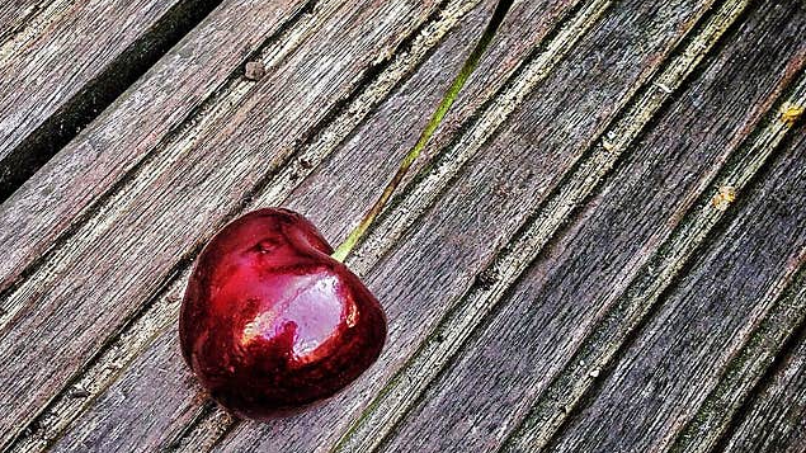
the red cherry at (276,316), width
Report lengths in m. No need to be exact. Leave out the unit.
0.02
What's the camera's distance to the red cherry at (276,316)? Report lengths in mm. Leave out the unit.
155
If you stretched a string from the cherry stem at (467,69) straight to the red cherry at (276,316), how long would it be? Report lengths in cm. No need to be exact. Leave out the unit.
4
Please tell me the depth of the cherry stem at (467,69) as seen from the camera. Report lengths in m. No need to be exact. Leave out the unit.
0.16
